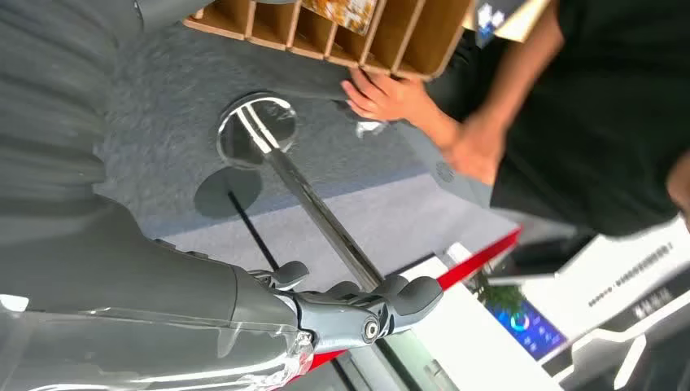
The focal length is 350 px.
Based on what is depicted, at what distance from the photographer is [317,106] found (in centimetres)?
146.9

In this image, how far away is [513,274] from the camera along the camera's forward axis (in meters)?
1.076

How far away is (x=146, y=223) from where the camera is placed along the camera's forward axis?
4.615 feet
